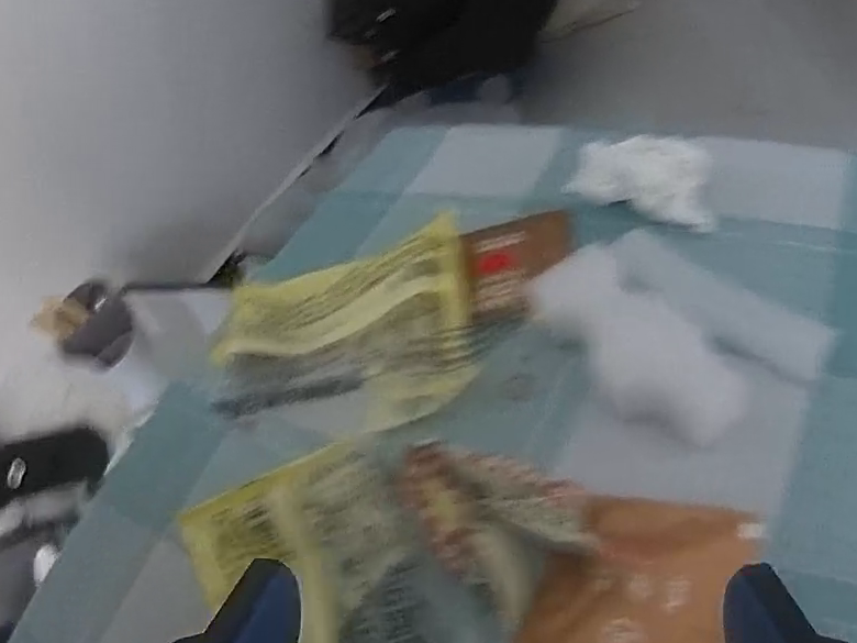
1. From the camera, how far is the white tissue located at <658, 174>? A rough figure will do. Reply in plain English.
That's 26 centimeters.
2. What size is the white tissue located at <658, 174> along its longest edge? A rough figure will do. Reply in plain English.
It comes to about 5 centimeters.
